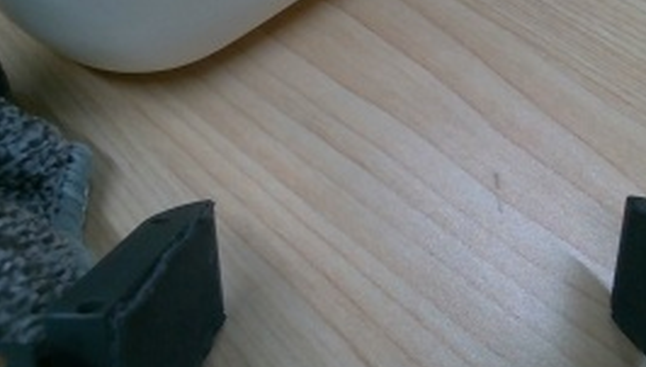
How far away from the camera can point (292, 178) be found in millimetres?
126

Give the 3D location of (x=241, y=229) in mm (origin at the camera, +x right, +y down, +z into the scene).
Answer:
(-18, 11, 122)

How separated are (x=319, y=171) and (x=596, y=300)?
0.221ft

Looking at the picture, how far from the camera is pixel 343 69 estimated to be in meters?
0.14

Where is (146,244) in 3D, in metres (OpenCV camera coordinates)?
(-0.025, 0.009, 0.078)

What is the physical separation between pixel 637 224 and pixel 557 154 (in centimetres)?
4.5

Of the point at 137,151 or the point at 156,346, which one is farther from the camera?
the point at 137,151

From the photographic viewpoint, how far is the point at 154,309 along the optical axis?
2.76 inches

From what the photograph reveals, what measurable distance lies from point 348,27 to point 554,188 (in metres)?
0.07

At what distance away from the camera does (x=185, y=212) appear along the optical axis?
0.09m

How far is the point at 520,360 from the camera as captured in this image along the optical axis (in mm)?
102

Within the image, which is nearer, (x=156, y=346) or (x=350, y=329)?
(x=156, y=346)

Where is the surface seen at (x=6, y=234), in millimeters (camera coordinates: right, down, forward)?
(-54, 9, 95)

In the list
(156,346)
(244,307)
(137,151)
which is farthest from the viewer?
(137,151)

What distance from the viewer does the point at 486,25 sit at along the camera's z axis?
0.14 m

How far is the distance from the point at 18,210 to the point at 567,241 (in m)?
0.11

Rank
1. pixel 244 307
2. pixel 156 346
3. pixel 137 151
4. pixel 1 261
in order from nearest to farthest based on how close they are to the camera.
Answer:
1. pixel 156 346
2. pixel 1 261
3. pixel 244 307
4. pixel 137 151

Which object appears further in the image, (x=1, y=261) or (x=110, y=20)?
(x=110, y=20)

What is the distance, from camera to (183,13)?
0.413 feet

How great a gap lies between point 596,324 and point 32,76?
0.15m

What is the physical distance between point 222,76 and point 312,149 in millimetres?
34

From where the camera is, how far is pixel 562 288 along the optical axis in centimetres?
10.7

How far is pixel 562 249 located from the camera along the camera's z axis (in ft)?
0.36
